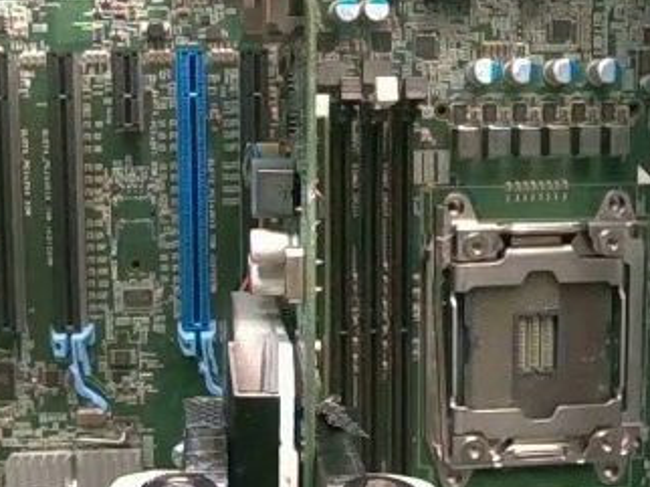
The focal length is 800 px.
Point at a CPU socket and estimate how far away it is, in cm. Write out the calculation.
Location: (533, 370)
Edge pixels: (533, 223), (533, 465)
Apparent size = 465 - 223 = 242 px
Actual size ≈ 8.3 cm
Distance from the camera = focal length * actual size / apparent size = 800 * 8.3 / 242 = 27.4 cm
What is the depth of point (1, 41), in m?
0.257
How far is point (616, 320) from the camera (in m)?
0.270
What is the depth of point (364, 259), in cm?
26.4
